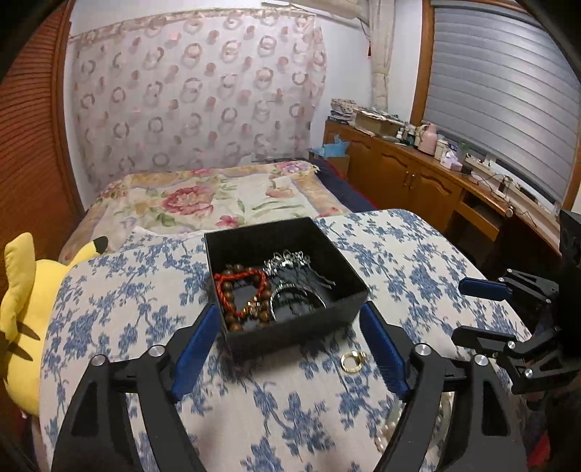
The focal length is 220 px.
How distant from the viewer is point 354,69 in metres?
1.692

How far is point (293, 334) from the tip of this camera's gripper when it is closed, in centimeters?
6.5

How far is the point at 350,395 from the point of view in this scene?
16.3cm

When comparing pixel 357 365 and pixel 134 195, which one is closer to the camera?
pixel 357 365

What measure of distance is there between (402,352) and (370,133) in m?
1.841

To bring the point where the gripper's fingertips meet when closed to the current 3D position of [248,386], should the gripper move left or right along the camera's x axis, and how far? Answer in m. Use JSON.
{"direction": "left", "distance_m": 0.036}

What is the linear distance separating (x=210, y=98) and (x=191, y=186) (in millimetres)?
1022

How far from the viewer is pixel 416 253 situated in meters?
0.333

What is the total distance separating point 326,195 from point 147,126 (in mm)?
1584

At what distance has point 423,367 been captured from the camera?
0.200 ft

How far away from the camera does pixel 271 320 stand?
0.206 metres

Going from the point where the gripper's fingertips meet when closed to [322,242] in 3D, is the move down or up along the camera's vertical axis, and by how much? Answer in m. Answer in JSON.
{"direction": "up", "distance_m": 0.040}

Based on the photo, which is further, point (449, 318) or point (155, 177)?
point (155, 177)

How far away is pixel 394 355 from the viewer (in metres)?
0.073

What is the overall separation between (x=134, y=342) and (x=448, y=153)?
5.472 feet

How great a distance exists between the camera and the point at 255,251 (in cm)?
26.7

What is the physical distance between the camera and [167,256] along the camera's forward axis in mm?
278

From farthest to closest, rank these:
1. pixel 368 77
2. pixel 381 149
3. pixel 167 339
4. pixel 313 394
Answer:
pixel 368 77, pixel 381 149, pixel 167 339, pixel 313 394

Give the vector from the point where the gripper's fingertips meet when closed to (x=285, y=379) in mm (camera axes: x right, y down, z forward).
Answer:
(-4, 82, 43)

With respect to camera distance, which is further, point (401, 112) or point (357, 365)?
point (401, 112)

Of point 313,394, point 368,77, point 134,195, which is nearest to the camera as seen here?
point 313,394

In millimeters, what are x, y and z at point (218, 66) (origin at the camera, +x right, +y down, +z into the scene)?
(-593, -1491, 1318)

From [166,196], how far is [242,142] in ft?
3.681

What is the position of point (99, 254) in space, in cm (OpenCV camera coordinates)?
(-51.2, 1.9, 43.6)

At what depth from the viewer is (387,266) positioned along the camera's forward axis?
303mm

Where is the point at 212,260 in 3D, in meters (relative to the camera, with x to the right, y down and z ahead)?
(-0.088, 0.015, 0.245)

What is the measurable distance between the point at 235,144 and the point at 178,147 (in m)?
0.527
